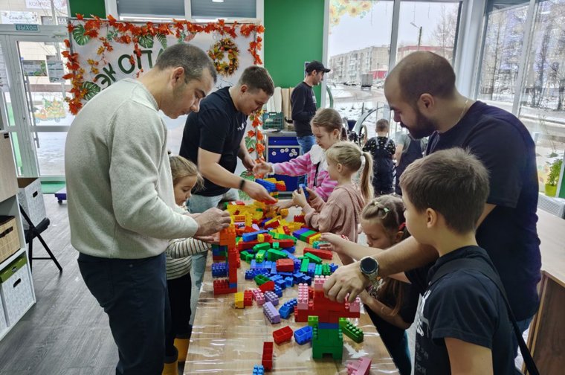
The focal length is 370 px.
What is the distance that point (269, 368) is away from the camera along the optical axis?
1.18m

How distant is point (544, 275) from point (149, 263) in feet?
6.68

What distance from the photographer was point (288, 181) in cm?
572

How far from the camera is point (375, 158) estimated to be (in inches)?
179

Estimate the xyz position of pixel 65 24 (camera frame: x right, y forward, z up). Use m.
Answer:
(-3.41, 5.82, 2.57)

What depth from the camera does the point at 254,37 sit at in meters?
4.80

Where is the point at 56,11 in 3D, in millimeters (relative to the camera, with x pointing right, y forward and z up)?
(-3574, 5852, 2785)

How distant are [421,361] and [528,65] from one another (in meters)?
5.21

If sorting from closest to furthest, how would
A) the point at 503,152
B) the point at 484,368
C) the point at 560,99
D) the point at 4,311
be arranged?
the point at 484,368 < the point at 503,152 < the point at 4,311 < the point at 560,99

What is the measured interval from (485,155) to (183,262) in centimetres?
153

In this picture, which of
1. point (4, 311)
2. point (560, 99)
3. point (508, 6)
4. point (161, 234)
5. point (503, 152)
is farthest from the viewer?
point (508, 6)

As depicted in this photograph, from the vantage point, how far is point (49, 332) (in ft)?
8.72

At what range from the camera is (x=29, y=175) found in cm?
617

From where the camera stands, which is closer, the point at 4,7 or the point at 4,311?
the point at 4,311

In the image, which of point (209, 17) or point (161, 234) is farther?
point (209, 17)

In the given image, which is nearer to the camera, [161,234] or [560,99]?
[161,234]

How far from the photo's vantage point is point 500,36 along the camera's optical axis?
18.8 feet

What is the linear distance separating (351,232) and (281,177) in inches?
139

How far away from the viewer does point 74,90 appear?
15.3 feet

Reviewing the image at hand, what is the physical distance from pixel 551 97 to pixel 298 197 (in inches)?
154

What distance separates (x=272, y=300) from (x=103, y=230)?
2.31ft

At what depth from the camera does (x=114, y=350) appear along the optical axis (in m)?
2.49

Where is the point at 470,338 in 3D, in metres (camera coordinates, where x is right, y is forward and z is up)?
(0.43, 0.84, -0.34)
